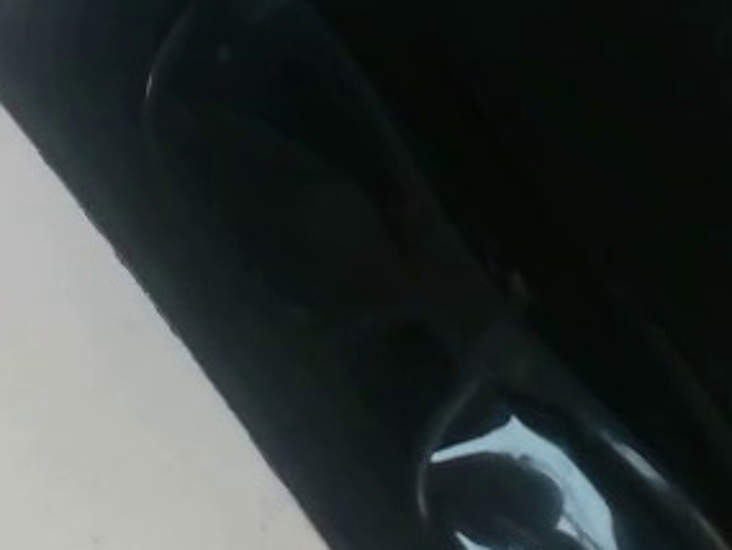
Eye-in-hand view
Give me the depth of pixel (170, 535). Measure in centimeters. 27.9
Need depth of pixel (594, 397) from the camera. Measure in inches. 9.5
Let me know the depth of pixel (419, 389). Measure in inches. 9.6
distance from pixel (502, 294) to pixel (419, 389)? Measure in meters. 0.020
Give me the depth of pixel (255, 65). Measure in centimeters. 24.4
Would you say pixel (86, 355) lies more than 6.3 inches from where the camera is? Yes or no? Yes.
